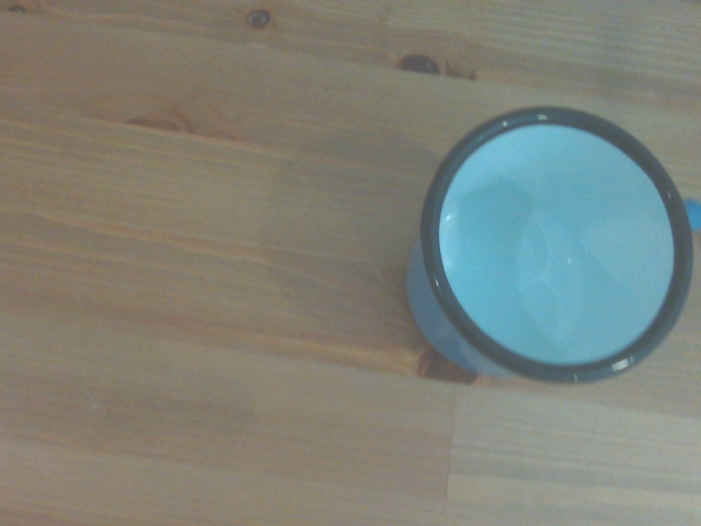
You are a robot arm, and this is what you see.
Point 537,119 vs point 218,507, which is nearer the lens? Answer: point 537,119
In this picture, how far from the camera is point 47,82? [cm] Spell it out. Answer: thirty centimetres
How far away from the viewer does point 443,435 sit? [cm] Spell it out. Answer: twenty-eight centimetres
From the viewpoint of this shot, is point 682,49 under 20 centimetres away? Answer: nope
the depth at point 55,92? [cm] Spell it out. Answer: thirty centimetres
